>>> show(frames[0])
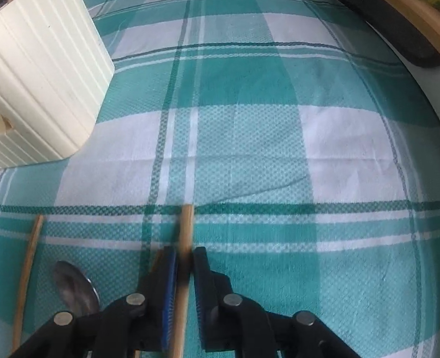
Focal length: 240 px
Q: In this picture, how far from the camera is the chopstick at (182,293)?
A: About 0.110 m.
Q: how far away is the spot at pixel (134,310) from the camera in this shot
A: About 0.065 m.
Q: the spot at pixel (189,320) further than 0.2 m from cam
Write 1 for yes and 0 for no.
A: 0
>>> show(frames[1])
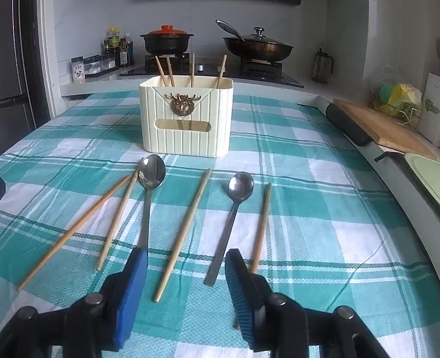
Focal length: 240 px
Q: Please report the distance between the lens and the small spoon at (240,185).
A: About 0.332 m.
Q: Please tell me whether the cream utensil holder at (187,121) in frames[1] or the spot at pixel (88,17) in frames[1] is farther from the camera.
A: The spot at pixel (88,17) in frames[1].
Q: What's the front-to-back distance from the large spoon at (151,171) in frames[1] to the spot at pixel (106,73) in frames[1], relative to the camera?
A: About 0.619 m.
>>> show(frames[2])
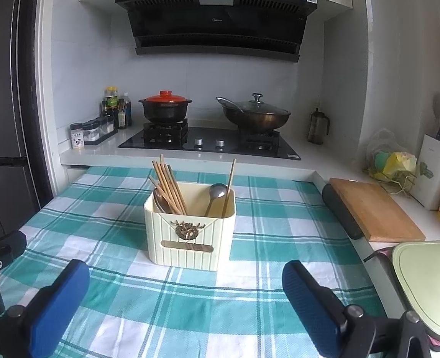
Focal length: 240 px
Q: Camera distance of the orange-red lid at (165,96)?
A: About 1.022 m.
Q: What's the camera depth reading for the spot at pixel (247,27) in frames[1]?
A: About 1.135 m.
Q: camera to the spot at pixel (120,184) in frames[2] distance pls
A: About 0.737 m.
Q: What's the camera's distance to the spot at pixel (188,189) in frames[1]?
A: About 0.337 m.
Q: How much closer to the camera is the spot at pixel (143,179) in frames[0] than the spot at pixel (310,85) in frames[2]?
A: 1.103 m.
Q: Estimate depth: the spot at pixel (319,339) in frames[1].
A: About 0.062 m.
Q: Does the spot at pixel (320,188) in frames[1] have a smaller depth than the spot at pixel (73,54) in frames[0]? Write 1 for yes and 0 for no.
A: 0
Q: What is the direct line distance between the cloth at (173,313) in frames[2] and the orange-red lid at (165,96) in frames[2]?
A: About 0.930 m.
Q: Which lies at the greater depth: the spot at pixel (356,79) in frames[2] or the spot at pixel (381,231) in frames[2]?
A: The spot at pixel (356,79) in frames[2].
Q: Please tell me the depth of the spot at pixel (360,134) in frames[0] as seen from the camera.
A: About 0.154 m.
